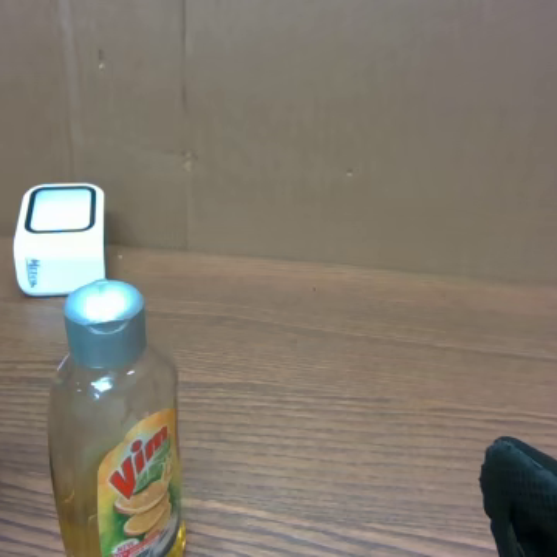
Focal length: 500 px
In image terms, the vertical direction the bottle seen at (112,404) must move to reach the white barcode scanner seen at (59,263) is up.
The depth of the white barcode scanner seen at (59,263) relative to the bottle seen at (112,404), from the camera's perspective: farther.
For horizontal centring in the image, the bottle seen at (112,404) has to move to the right.
